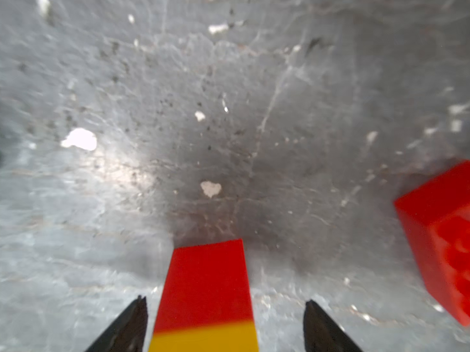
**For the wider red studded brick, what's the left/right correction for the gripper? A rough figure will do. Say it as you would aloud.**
Right: nine centimetres.

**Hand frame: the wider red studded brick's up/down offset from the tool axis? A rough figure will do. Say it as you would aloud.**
Up: four centimetres.

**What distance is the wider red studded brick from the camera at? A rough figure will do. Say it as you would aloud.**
Eight centimetres.

